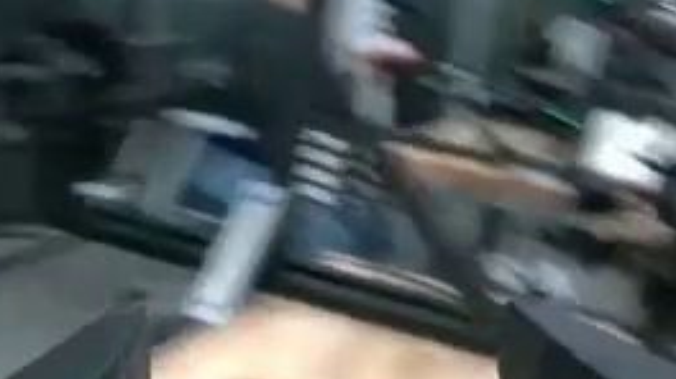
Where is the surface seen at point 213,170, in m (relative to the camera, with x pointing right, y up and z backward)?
(-0.144, 0.022, -0.948)

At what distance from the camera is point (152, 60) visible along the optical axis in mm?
982

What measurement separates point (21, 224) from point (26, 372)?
0.783 m

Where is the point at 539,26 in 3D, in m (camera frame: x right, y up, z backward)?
(0.799, 0.653, -3.464)

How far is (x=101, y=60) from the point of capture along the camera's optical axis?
898 mm

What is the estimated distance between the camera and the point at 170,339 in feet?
2.251

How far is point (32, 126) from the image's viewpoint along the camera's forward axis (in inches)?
31.27

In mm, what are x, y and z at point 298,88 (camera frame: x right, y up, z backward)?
(-39, 93, -777)

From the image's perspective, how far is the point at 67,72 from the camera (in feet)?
2.778

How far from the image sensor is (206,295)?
75.3cm

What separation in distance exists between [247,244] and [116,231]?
207mm

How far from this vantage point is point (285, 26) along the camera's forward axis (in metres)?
0.767

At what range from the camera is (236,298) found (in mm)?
780

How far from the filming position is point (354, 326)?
0.793 metres
